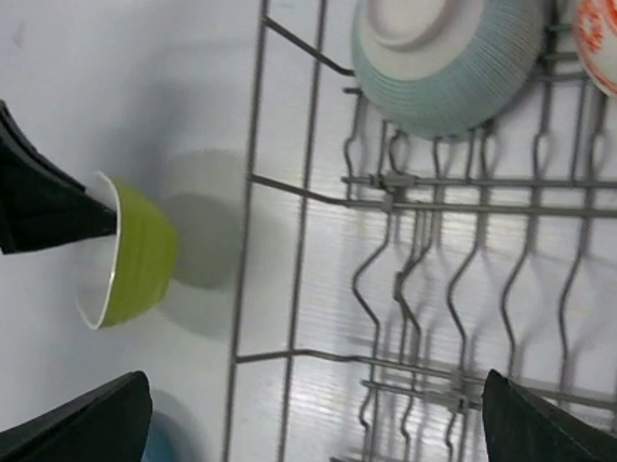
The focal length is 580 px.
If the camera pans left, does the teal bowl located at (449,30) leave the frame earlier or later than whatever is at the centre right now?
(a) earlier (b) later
a
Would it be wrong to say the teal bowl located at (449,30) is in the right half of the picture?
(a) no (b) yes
a
